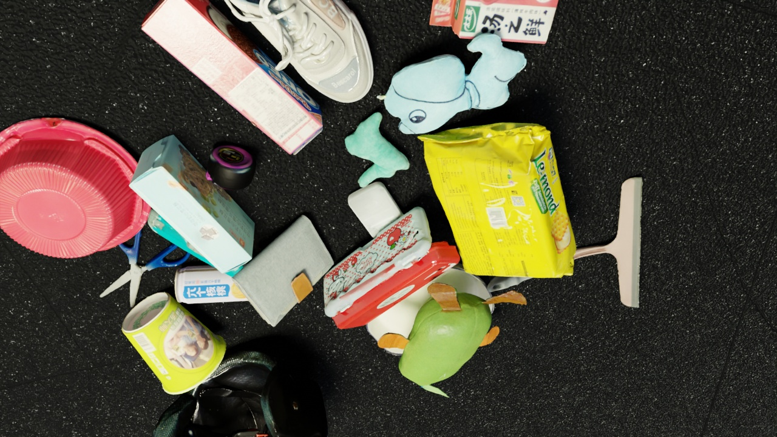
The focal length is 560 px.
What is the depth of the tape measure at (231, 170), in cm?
68.2
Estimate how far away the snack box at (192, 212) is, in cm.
70.0
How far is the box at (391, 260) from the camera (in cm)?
77.7
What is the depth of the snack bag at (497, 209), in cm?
72.0
